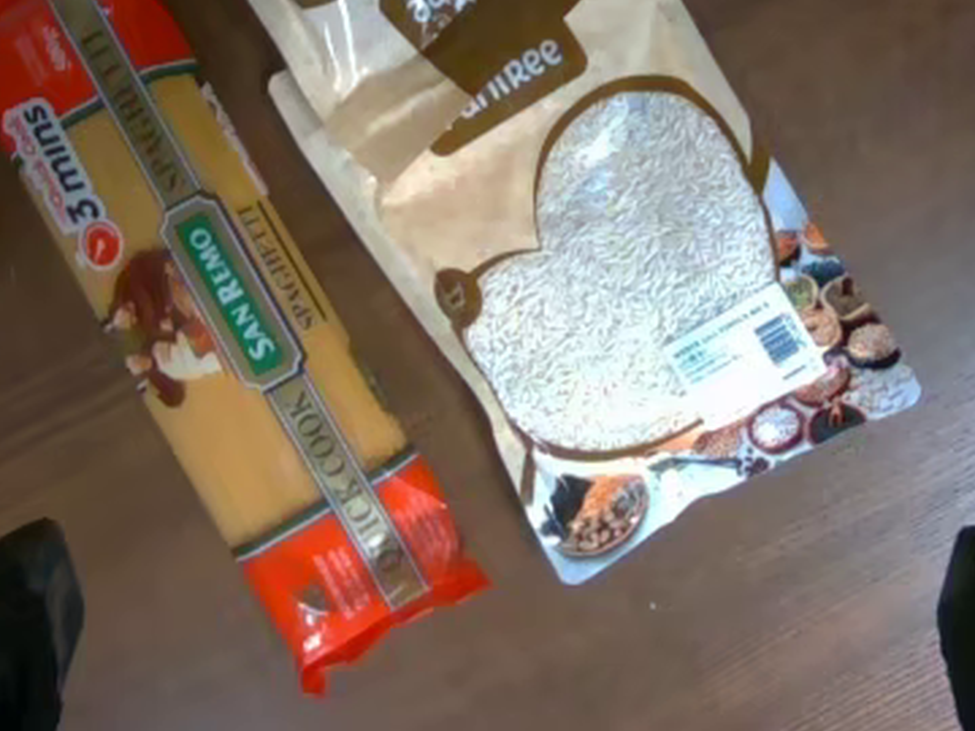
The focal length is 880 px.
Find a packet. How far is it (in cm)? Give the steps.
Pixel: (66, 50)
Edge pixels: (123, 356), (295, 253)
Size in the image = √((295 − 123)² + (356 − 253)²) = 200 px
Physical size ≈ 7.8 cm
Depth = focal length × physical size / size in the image = 880 × 7.8 / 200 = 34.3 cm
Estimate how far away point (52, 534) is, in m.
0.090
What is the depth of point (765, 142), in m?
0.342
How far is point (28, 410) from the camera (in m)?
0.386
